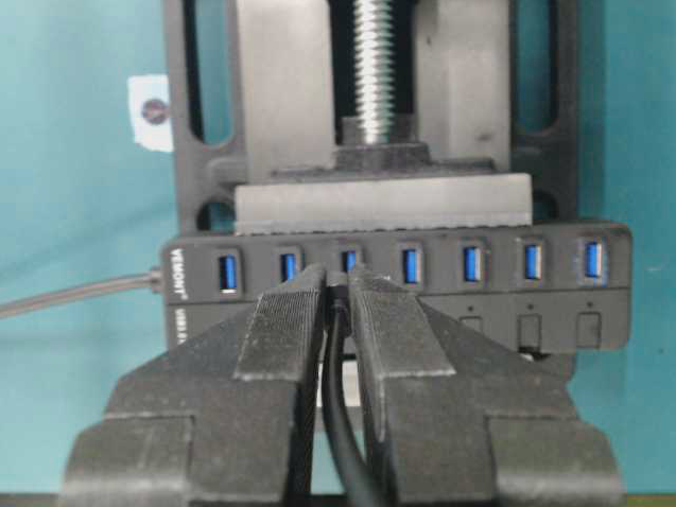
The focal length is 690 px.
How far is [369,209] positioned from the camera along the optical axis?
0.769 feet

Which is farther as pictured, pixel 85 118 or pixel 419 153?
pixel 85 118

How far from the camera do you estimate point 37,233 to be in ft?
0.95

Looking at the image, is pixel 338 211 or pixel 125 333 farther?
pixel 125 333

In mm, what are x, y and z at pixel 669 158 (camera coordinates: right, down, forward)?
(136, -39, 284)

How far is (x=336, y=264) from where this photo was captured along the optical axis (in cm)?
23.3

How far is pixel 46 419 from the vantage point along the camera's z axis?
301 mm

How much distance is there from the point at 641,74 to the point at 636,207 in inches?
2.11

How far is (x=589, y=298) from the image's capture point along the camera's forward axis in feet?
0.78

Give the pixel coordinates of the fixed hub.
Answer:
(393,271)

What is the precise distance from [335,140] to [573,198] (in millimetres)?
99

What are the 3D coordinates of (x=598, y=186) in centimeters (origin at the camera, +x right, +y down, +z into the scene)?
(10.8, -2.8, 28.7)

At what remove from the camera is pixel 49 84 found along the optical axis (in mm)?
281

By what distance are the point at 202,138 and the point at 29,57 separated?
0.251 ft

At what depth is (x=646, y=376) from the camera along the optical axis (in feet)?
0.98

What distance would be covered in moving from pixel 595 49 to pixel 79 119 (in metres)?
0.21

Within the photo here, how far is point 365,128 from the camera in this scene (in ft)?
0.80

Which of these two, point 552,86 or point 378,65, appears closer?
point 378,65
